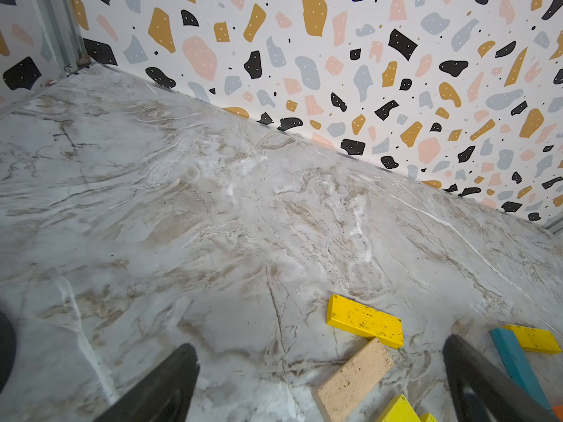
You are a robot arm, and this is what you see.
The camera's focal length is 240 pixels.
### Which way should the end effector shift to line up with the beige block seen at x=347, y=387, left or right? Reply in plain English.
Right.

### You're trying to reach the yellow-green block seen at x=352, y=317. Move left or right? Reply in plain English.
Right, that's it.

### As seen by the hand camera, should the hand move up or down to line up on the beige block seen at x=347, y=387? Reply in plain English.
Should be down.

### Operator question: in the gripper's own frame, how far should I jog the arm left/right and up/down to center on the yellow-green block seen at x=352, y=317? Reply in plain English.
Move the gripper 0.045 m to the right and 0.121 m down.

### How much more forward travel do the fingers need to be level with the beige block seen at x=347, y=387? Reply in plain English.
About 0.067 m, forward only.

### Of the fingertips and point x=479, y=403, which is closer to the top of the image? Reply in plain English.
The fingertips are closer to the top edge than point x=479, y=403.

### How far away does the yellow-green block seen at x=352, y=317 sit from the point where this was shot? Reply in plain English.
Depth: 0.263 m.

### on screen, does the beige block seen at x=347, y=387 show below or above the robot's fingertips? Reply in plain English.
In the image, the beige block seen at x=347, y=387 is below the robot's fingertips.

